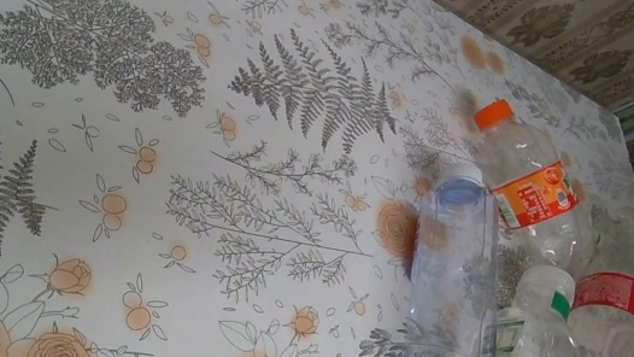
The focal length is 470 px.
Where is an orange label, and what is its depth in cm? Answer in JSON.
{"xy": [536, 197], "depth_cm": 39.8}
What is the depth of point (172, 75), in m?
0.290
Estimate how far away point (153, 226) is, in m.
0.256
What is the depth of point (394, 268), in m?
0.345
